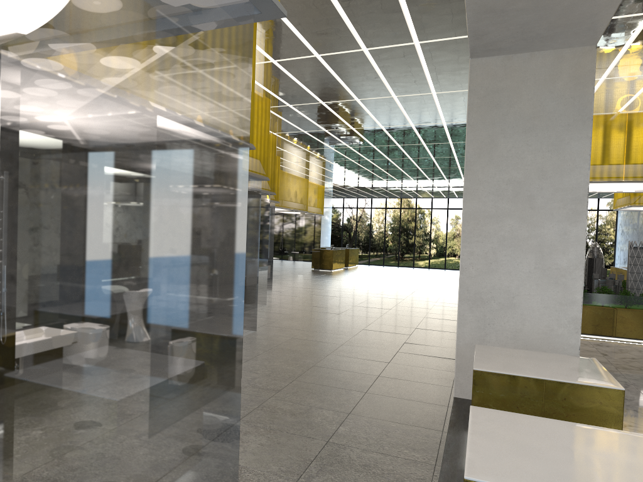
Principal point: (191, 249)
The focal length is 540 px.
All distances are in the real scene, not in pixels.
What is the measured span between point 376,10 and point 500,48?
6.20 ft

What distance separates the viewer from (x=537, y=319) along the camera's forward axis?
8028mm

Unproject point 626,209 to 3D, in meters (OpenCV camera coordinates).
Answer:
(20.05, -1.81, 24.69)

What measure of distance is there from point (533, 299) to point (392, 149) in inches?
538

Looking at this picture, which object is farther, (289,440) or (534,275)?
(534,275)

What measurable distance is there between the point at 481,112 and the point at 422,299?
50.5ft

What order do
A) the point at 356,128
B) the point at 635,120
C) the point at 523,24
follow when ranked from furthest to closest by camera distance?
the point at 356,128
the point at 635,120
the point at 523,24

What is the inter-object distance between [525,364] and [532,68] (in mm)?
4699

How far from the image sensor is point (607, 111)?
1359 cm

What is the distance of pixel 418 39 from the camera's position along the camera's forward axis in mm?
9096

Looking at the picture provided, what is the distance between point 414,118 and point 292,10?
8554mm

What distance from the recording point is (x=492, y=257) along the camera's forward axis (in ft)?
27.2

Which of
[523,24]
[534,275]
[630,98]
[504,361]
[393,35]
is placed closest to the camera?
[504,361]

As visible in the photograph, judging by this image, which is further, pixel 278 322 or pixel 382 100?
pixel 278 322

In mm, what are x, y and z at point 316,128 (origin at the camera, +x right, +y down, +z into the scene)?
(3994, -3834, 16996)

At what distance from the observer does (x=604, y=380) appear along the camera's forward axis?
542cm

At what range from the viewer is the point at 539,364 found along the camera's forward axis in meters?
5.99

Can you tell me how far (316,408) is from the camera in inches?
307

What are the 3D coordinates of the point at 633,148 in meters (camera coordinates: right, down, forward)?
(11.27, -2.56, 13.63)

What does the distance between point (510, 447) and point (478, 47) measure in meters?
6.46

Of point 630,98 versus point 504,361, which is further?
point 630,98

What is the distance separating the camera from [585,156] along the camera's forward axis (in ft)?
25.3

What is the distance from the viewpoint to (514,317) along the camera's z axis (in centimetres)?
817
